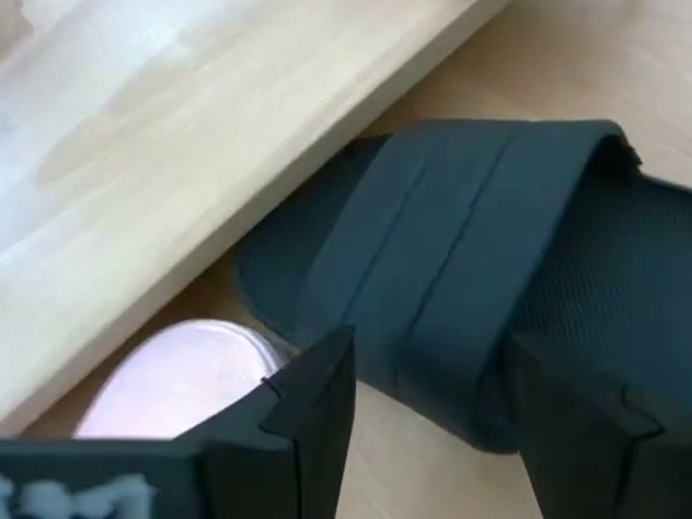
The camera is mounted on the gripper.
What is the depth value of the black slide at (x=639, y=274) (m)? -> 0.130 meters from the camera.
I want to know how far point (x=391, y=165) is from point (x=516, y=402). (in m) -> Looks like 0.082 meters.
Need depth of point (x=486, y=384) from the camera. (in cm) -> Approximately 10.7 centimeters.
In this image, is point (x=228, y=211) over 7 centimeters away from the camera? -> Yep.
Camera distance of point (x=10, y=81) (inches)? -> Somewhere near 10.3 inches.
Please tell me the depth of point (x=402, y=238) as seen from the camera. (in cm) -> It's about 13.0 centimeters away.
